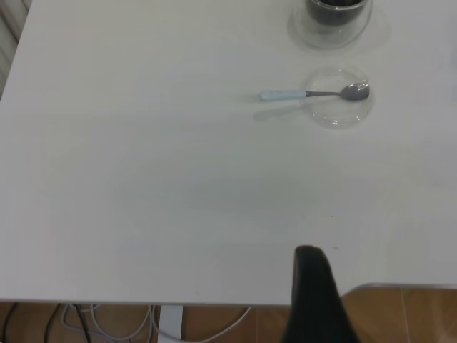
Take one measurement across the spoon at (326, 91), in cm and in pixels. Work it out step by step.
Physical size ≈ 13.5 cm
Endpoints: (261, 92), (369, 91)
Size in pixels = √((369 − 261)² + (92 − 91)²) = 108 px
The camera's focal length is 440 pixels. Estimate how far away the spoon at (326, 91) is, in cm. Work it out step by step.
Distance from the camera = focal length × physical size ÷ size in pixels = 440 × 13.5 ÷ 108 = 55.0 cm
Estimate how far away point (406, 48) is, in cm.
58.5
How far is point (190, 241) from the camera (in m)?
0.482
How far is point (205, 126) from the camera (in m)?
0.545
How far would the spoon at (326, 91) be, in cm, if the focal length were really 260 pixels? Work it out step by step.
Distance from the camera = focal length × physical size ÷ size in pixels = 260 × 13.5 ÷ 108 = 32.5 cm
